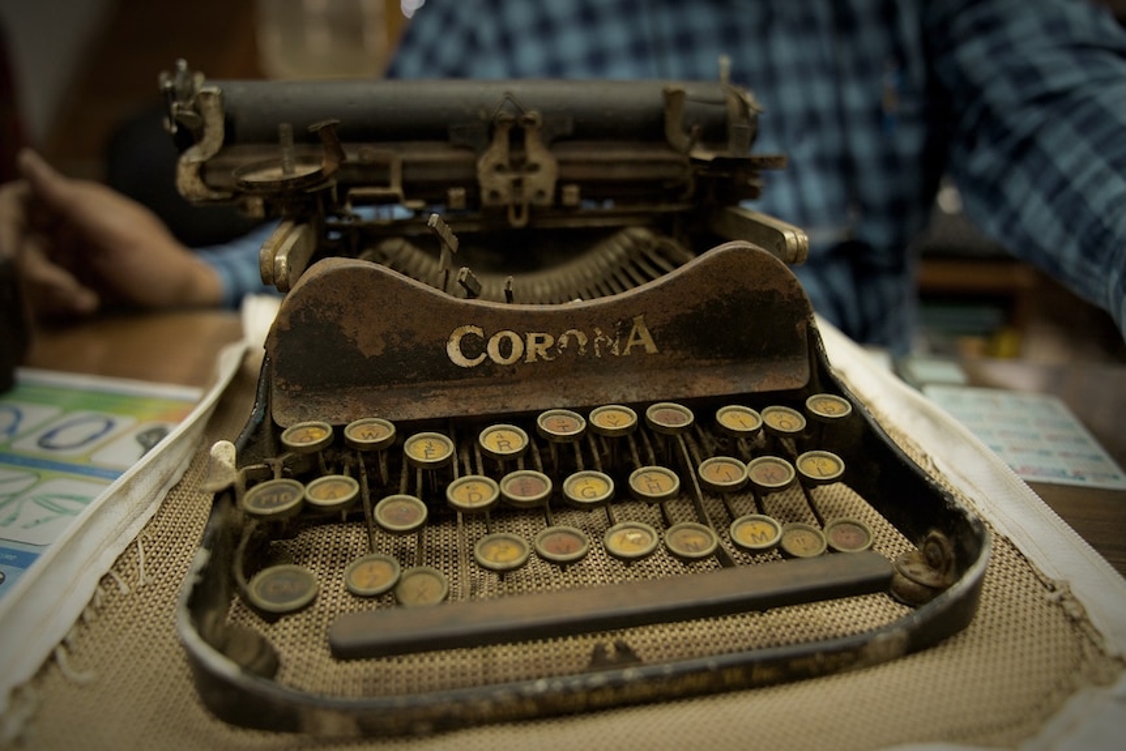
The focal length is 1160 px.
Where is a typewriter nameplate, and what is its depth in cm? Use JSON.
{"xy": [533, 345], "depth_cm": 41.9}
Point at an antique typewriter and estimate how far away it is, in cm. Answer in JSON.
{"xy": [534, 415], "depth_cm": 43.0}
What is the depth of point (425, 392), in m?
0.416
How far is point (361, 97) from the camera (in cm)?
49.0
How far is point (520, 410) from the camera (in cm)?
42.1
